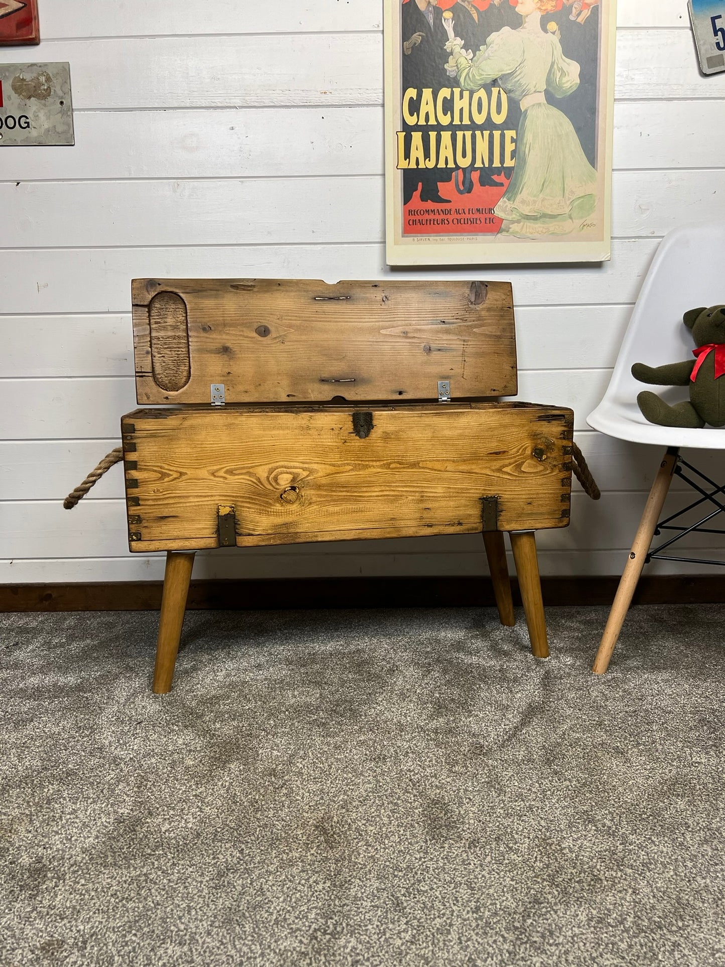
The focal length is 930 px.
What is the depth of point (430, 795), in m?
1.248
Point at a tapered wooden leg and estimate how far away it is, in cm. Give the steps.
Location: (635, 561)
Edge pixels: (598, 673), (674, 449)
Size in pixels = √((674 − 598)² + (673 − 449)²) = 237 px
Actual size ≈ 40.1 cm
Distance = focal length × actual size / size in pixels = 930 × 40.1 / 237 = 157.4 cm
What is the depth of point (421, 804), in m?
1.229
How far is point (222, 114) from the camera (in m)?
1.774
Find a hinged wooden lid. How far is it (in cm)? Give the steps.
Location: (321, 339)
Edge pixels: (135, 339), (513, 339)
Size in pixels = 513 − 135 = 378 px
Actual size ≈ 70.5 cm
Distance = focal length × actual size / size in pixels = 930 × 70.5 / 378 = 173.5 cm
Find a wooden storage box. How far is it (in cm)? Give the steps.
Location: (334, 426)
Edge pixels: (130, 415), (570, 442)
Size in pixels = √((570 − 130)² + (442 − 415)²) = 441 px
Actual size ≈ 75.5 cm
Distance = focal length × actual size / size in pixels = 930 × 75.5 / 441 = 159.2 cm
